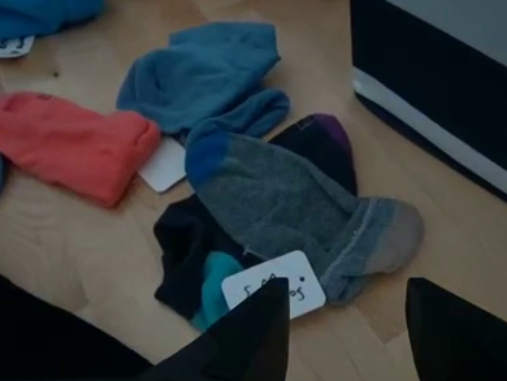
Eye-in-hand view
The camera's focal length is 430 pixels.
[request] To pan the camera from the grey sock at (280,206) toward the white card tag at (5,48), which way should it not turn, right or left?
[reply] right
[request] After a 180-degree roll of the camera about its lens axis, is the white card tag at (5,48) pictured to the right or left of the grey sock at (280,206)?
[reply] right
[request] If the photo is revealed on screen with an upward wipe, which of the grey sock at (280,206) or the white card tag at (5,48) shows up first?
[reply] the grey sock
